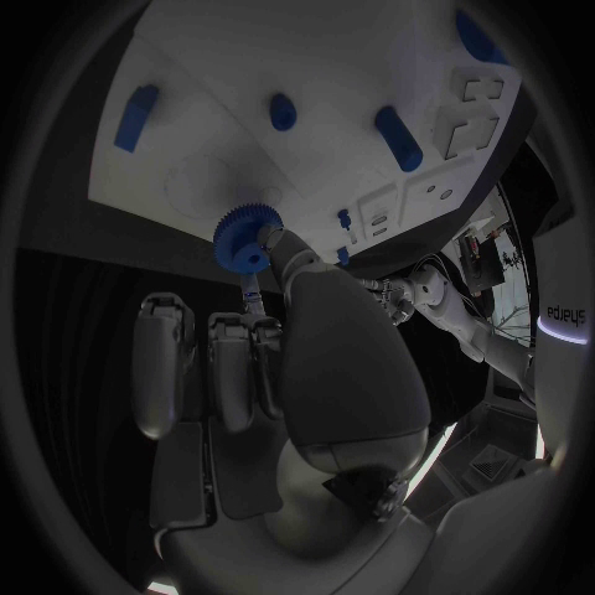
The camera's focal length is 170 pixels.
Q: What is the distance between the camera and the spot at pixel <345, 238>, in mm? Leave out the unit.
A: 271
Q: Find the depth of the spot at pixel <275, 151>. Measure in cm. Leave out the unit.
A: 9.6
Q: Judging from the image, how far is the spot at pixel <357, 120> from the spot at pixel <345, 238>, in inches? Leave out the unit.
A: 7.7
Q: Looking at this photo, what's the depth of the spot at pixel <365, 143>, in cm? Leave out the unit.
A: 9.8
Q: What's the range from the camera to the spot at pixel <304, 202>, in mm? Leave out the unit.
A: 170
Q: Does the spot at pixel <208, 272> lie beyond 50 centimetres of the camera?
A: No.
